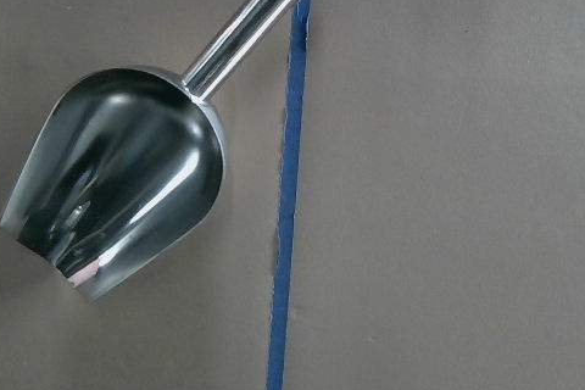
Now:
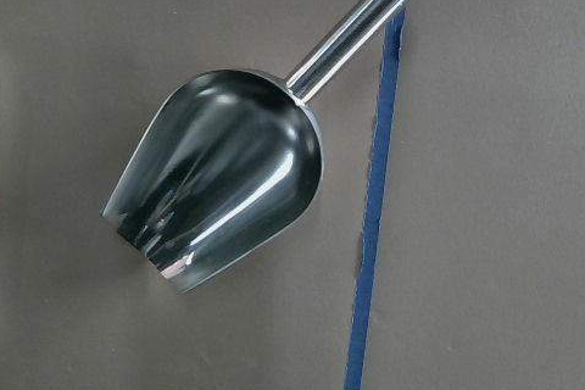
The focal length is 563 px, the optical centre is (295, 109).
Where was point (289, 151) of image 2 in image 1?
[194, 149]
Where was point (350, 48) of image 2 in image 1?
[247, 40]
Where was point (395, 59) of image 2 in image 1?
[302, 49]
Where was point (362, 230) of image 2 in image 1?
[277, 226]
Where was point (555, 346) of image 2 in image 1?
[473, 331]
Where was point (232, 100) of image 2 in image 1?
[129, 98]
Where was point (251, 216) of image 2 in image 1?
[157, 218]
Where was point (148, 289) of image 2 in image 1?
[57, 298]
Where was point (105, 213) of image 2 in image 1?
[3, 222]
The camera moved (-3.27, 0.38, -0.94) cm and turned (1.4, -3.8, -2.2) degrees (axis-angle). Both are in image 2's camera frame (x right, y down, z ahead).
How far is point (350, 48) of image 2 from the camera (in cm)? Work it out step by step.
In image 1: (247, 40)
Lens distortion: small
With the camera's turn undone = (247, 40) rotated by (-1.4, 3.8, 2.2) degrees = (287, 53)
Disparity in x = 287 - 350 = -63 px
Pixels from centre = 287 - 295 = -8 px
Depth = (focal length × move right - pixels from centre × move ahead) / disparity = (563 × (-3.27) - (-8) × (-0.94)) / (-63) = (-1841.01 - 7.52) / (-63) = -1848.53 / (-63) = 29.3 cm
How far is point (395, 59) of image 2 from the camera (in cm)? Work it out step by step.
In image 1: (302, 49)
Lens distortion: small
With the camera's turn undone = (302, 49) rotated by (-1.4, 3.8, 2.2) degrees = (341, 64)
Disparity in x = 341 - 395 = -54 px
Pixels from centre = 341 - 295 = 46 px
Depth = (focal length × move right - pixels from centre × move ahead) / disparity = (563 × (-3.27) - 46 × (-0.94)) / (-54) = (-1841.01 - (-43.24)) / (-54) = -1797.77 / (-54) = 33.3 cm
